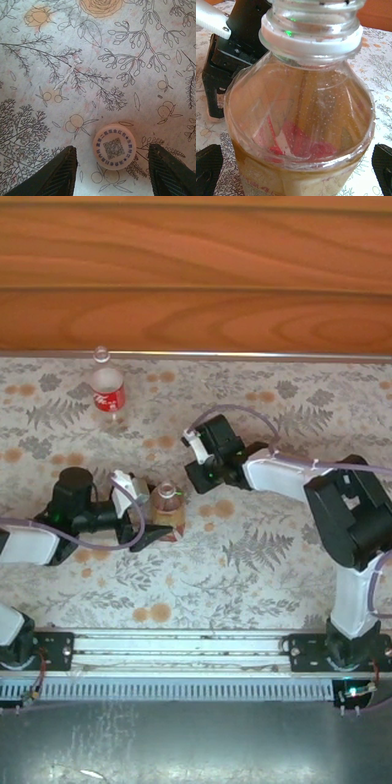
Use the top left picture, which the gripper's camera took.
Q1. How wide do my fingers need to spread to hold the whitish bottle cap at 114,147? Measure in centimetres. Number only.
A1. 2.8

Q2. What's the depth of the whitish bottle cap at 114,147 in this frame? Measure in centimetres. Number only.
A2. 10.5

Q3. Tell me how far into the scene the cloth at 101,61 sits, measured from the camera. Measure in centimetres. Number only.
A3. 12.5

